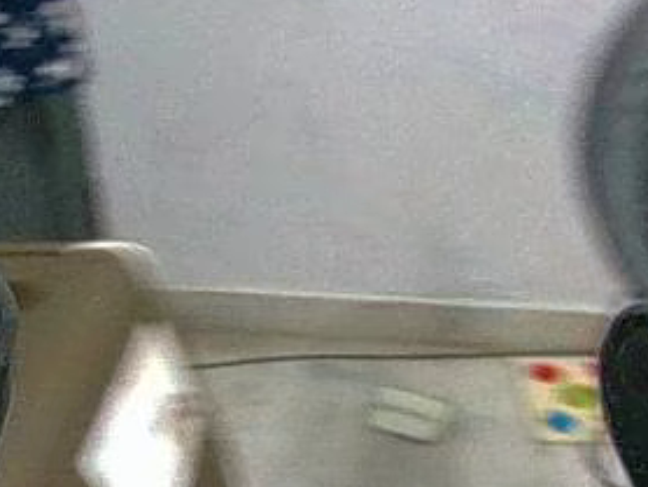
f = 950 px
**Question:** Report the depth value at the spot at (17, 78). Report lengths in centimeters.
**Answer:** Approximately 112.0 centimeters.

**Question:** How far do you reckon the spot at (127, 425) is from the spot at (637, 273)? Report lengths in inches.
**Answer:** Approximately 14.3 inches.

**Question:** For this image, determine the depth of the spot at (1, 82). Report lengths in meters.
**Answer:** Approximately 1.104 meters.

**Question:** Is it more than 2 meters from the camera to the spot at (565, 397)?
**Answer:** No.

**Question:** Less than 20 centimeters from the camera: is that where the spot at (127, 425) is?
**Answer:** No.

